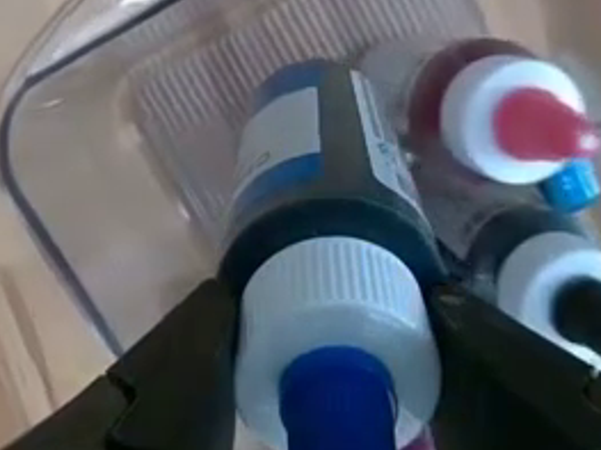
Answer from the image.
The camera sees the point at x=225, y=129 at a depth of 24.8 cm.
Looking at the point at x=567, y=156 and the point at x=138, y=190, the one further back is the point at x=138, y=190.
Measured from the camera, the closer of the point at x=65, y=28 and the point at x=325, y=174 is the point at x=325, y=174.
